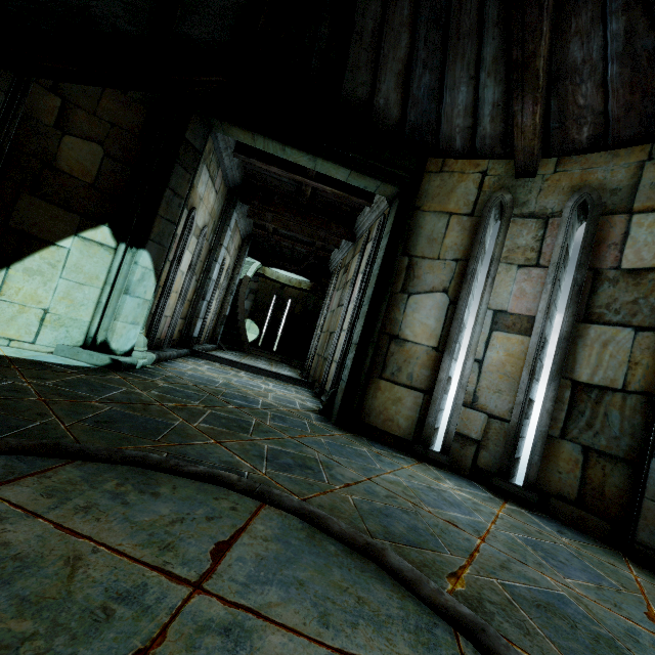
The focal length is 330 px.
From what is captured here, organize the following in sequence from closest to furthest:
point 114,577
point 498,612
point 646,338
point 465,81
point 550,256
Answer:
point 114,577 → point 498,612 → point 646,338 → point 465,81 → point 550,256

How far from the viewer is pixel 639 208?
351 centimetres

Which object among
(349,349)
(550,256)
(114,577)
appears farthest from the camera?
(349,349)

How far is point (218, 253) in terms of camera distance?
25.0ft

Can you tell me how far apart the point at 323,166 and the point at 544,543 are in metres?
5.05

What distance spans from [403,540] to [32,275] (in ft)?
15.1

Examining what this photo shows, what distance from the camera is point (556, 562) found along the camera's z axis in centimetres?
232

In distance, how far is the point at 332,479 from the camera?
262cm

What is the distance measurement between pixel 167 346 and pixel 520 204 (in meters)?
6.41

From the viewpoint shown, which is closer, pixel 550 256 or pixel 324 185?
pixel 550 256

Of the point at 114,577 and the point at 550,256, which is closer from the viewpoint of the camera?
the point at 114,577

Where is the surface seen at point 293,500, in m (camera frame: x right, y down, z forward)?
(-0.21, 1.06, 2.01)

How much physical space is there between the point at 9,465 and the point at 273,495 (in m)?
1.33

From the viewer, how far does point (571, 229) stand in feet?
12.9

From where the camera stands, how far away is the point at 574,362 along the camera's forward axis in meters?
3.55

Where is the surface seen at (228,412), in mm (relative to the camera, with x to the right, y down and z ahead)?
(-1104, 955, 3660)

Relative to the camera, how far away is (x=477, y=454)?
12.8ft

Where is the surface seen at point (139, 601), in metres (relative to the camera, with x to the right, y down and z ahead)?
(-0.62, 0.90, 1.07)

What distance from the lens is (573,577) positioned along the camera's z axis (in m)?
2.17

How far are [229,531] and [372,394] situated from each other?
10.4 feet

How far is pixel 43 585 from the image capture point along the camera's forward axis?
40.5 inches

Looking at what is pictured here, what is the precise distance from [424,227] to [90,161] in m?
4.33

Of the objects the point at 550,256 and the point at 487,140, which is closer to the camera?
the point at 550,256
